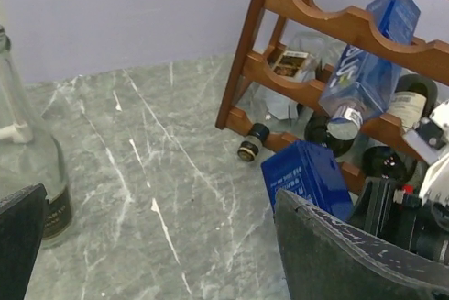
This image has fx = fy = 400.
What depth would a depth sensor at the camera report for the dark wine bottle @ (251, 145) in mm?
590
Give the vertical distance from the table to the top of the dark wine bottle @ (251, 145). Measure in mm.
46
